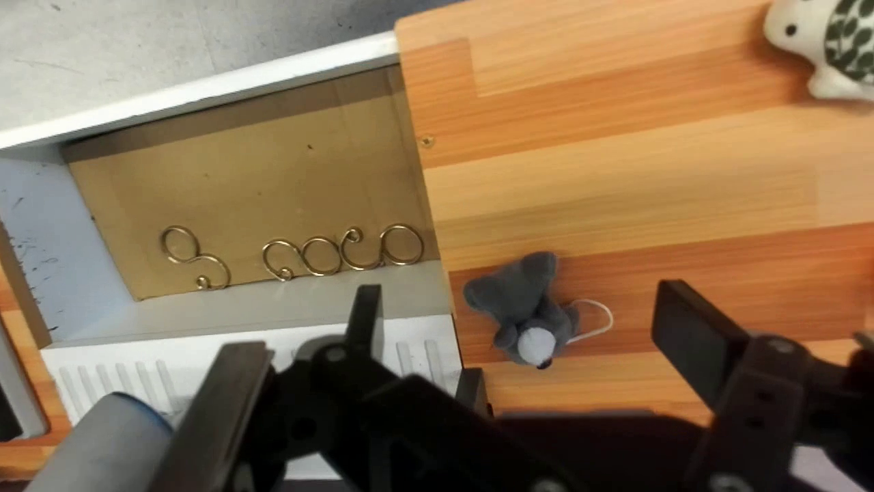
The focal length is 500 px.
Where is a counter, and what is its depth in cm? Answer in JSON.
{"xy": [615, 184], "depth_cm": 25.6}
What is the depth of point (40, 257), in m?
0.39
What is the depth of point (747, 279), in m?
0.26
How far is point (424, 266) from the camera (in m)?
0.39
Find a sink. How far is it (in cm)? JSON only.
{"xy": [184, 356], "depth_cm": 35.3}
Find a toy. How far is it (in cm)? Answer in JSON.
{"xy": [516, 307], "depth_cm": 27.5}
